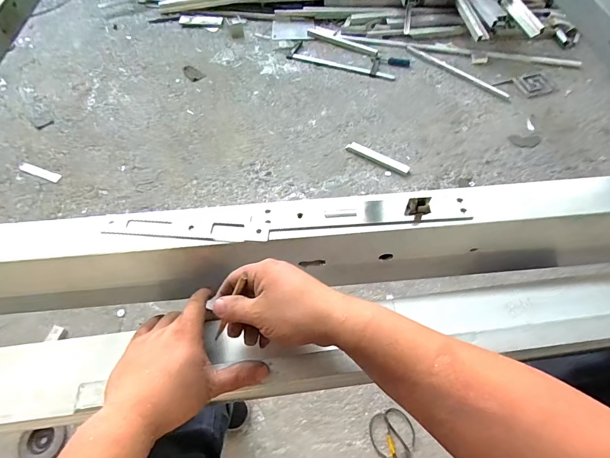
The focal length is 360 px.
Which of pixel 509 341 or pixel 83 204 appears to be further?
pixel 83 204

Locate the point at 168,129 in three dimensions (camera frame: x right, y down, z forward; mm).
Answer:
(-527, -383, 1393)

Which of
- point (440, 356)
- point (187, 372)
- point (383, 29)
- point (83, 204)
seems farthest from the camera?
point (383, 29)

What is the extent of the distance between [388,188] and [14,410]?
3.479 ft

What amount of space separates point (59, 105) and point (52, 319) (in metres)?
1.009

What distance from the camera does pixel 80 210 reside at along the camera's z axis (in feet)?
3.907

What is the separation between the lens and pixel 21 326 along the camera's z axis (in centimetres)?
97.1

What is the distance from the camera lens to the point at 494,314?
0.418 metres

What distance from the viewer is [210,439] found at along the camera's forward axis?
52.0cm

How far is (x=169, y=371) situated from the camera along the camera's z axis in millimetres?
324

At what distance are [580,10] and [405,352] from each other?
55.64 inches

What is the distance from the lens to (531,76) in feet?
5.319

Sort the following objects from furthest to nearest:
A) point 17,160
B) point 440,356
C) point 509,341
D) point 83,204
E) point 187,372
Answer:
point 17,160, point 83,204, point 509,341, point 187,372, point 440,356

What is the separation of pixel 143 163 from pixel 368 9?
4.496ft

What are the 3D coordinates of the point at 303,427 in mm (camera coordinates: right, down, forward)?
(-4, 445, 809)

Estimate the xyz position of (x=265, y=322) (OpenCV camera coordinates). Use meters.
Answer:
(-0.034, 0.081, 0.313)

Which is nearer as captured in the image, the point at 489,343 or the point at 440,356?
the point at 440,356

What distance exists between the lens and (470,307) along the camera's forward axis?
16.50 inches

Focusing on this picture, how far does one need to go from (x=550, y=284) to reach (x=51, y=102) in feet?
6.140

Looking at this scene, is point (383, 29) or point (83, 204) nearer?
point (83, 204)

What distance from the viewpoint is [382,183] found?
1.217 metres

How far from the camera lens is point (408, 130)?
4.553ft

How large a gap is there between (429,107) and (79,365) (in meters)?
1.467
